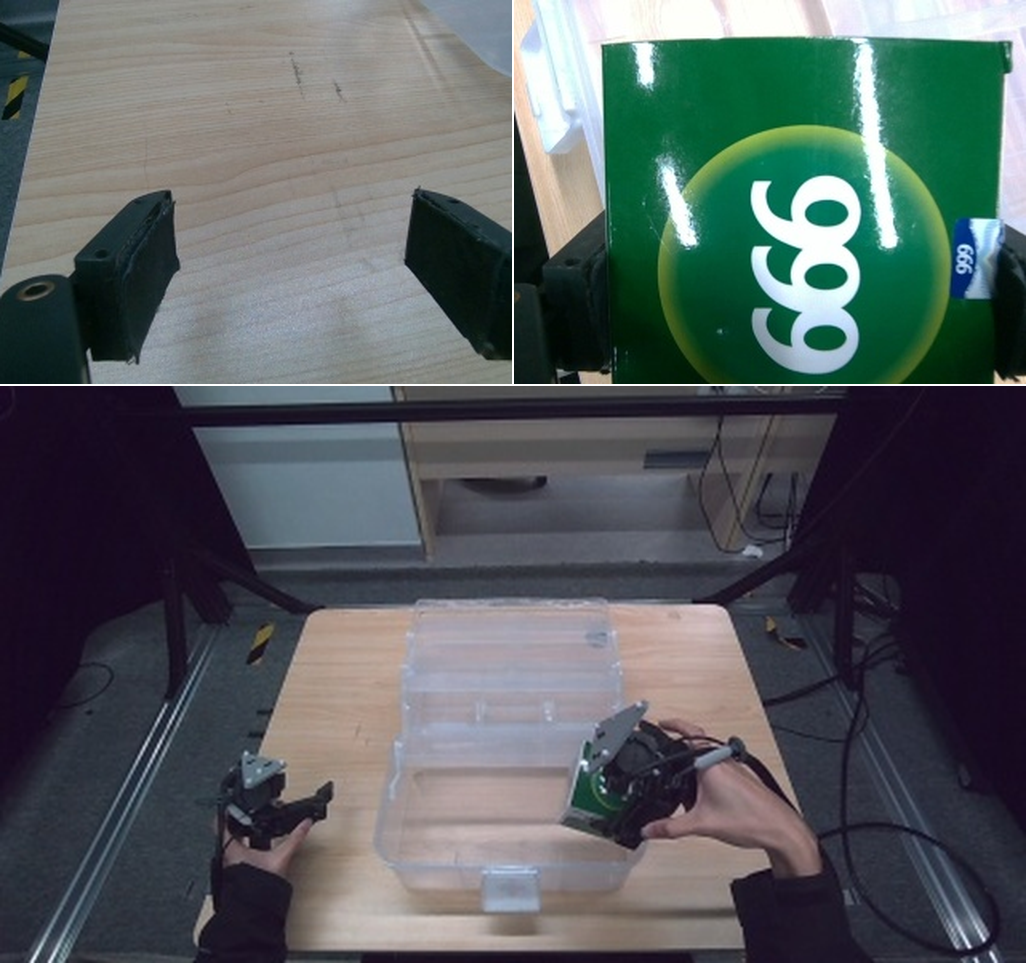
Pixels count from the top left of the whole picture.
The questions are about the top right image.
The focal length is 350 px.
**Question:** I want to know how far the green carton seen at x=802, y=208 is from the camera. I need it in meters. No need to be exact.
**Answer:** About 0.07 meters from the camera.

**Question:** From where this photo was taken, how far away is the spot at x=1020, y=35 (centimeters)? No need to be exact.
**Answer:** Maybe 33 centimeters.

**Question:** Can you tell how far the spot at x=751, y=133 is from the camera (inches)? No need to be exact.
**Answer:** Looks like 3 inches.

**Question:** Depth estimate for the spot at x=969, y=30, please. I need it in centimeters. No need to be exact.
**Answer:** It's about 32 centimeters away.

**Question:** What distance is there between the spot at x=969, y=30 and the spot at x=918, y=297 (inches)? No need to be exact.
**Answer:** I get 13 inches.

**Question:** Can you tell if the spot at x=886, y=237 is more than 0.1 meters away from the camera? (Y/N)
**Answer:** N.

